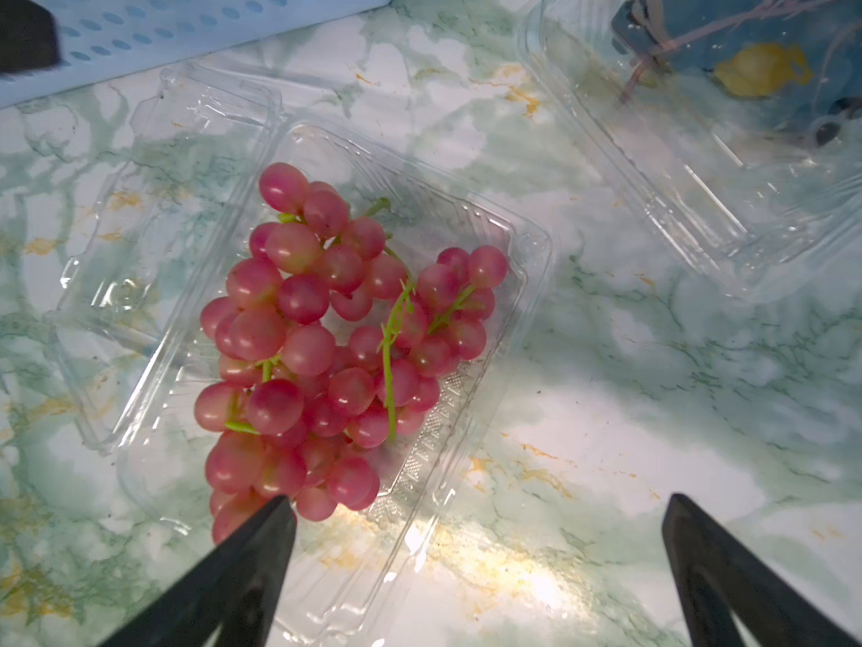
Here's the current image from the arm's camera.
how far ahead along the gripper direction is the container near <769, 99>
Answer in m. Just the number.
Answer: 0.145
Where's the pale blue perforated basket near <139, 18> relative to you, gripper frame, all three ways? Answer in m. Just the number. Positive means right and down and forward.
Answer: (-0.190, -0.126, 0.196)
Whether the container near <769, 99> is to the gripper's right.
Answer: Yep.
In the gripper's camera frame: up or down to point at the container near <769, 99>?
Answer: up
